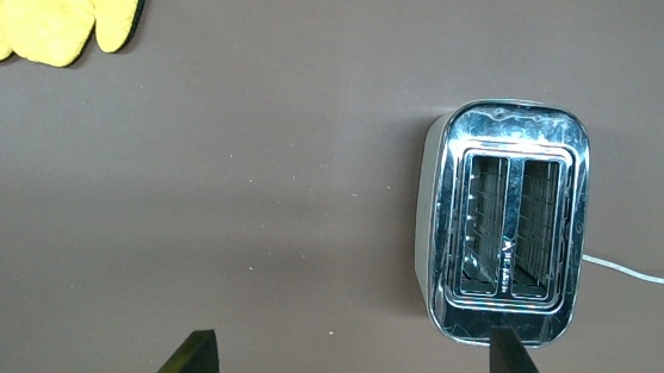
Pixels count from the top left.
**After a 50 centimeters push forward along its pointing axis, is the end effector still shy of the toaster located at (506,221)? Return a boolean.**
false

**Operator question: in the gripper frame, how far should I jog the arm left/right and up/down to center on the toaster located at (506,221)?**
Move the gripper 13.6 centimeters right and 2.7 centimeters down.

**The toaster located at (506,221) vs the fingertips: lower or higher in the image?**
The toaster located at (506,221) is higher in the image.

